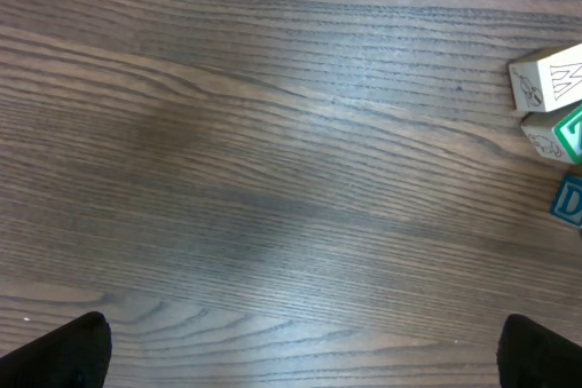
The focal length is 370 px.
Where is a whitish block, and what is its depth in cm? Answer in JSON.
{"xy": [551, 76], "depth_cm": 20.7}
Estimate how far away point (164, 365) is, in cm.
28.1
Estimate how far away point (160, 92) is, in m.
0.225
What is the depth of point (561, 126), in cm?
21.5
